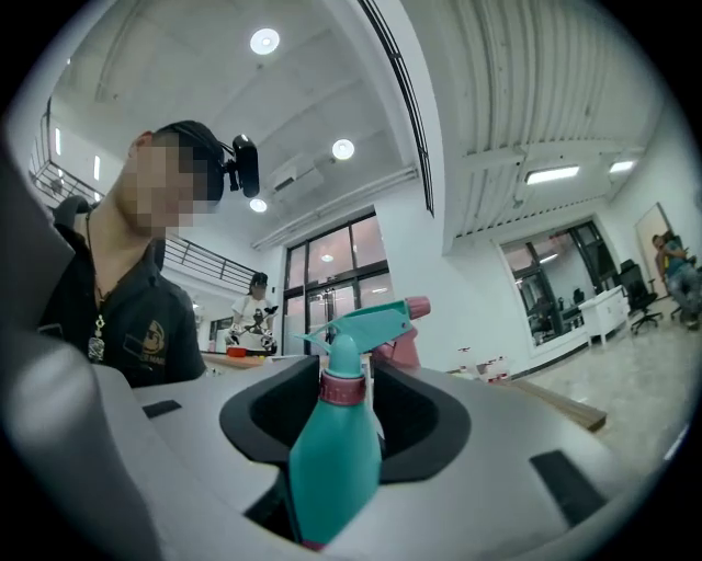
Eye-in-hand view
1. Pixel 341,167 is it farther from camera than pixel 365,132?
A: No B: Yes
B: Yes
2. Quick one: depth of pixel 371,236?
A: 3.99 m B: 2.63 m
A: 3.99 m
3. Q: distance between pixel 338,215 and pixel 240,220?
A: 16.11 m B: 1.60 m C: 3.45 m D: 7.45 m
C: 3.45 m
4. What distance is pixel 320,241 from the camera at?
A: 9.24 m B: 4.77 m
B: 4.77 m
